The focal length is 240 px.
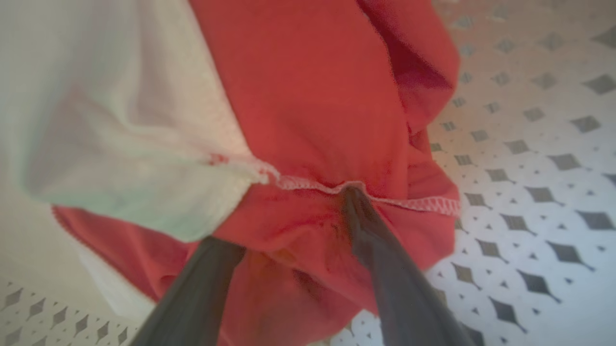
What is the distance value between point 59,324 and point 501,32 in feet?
1.135

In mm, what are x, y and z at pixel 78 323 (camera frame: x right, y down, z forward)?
(-140, 97, 136)

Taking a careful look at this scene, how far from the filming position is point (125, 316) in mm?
145

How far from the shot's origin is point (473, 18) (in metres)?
0.152

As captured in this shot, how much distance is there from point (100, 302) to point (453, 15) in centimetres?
29.2

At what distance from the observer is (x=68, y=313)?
0.441ft

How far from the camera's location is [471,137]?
7.17 inches

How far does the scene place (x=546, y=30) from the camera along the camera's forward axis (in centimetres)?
16.9

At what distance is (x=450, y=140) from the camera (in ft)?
0.592

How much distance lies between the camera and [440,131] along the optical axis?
176 millimetres

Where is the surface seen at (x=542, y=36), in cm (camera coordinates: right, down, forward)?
(18.2, -10.0, 17.0)

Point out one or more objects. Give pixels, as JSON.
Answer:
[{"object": "basket floor", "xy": [529, 168]}, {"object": "red clothing", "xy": [313, 96]}]

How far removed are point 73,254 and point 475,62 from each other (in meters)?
0.290

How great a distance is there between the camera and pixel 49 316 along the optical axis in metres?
0.129

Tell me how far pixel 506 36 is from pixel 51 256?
0.329m
